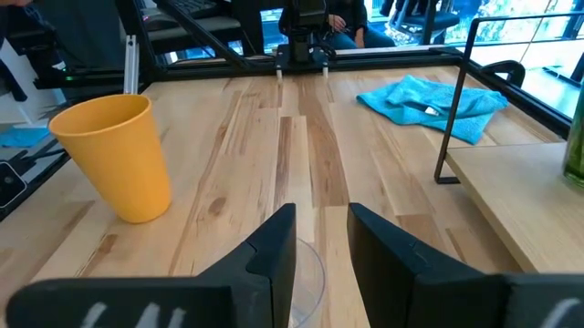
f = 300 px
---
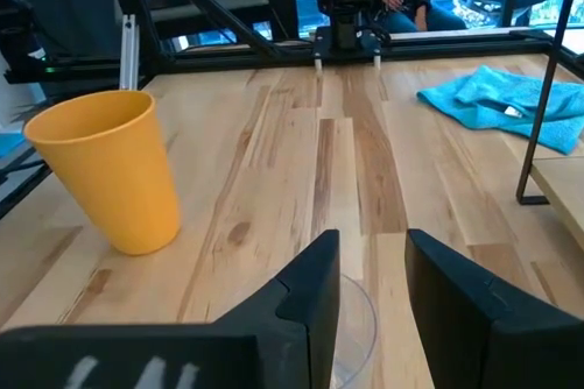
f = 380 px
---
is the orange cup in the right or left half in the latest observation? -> Left.
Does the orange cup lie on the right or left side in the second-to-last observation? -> Left.
